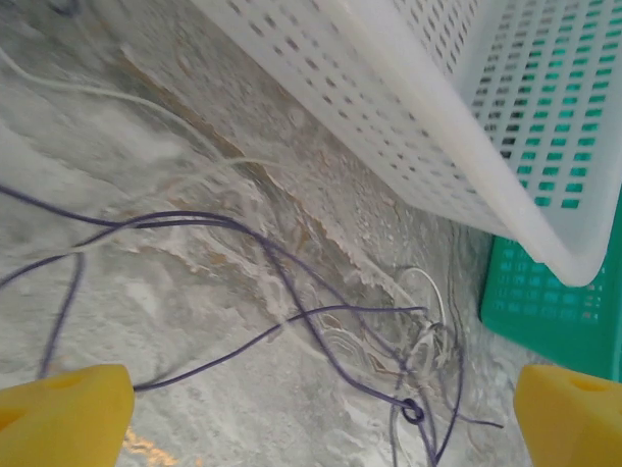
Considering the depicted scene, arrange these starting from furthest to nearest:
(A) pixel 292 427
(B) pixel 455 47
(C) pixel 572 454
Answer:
(B) pixel 455 47 → (A) pixel 292 427 → (C) pixel 572 454

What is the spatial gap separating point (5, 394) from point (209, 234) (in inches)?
4.34

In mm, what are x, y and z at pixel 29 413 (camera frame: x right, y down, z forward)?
(-49, 31, 69)

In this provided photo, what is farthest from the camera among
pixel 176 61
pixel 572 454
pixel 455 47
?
pixel 455 47

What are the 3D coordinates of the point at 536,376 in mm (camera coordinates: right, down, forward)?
(49, 31, 85)

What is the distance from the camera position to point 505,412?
0.367 meters

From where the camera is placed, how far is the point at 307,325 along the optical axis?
0.218m

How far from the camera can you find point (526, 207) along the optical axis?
0.144 metres

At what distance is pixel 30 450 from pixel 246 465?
15.5cm

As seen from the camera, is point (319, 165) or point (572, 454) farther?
point (319, 165)

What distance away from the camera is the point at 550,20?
27.5cm

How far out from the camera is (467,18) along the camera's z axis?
0.295 m

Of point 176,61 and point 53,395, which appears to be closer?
point 53,395

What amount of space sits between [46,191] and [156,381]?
3.42 inches

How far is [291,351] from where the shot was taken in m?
0.212

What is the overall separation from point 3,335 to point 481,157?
16.9cm

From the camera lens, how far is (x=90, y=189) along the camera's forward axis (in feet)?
0.495

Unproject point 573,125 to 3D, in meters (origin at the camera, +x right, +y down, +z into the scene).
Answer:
(0.155, -0.063, 0.232)

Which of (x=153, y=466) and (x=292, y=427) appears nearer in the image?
(x=153, y=466)

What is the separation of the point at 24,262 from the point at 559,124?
0.278 meters

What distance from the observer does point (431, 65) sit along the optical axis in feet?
0.348

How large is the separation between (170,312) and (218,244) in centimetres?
3.6

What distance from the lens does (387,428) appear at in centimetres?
26.3
